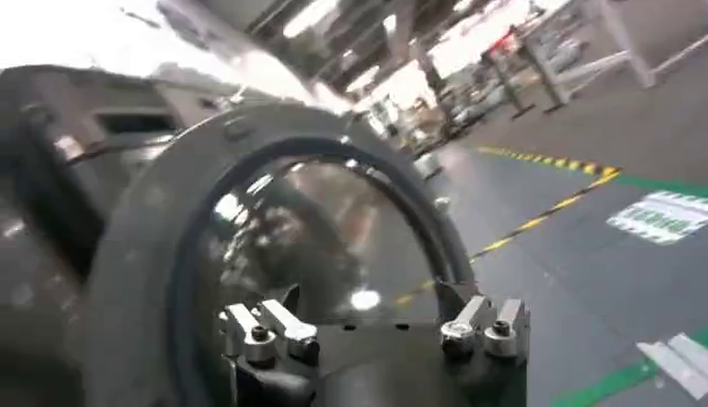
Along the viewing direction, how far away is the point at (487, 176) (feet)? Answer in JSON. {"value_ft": 11.0}
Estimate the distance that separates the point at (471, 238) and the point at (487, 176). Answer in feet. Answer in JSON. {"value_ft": 4.6}
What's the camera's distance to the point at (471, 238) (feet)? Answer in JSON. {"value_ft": 7.1}
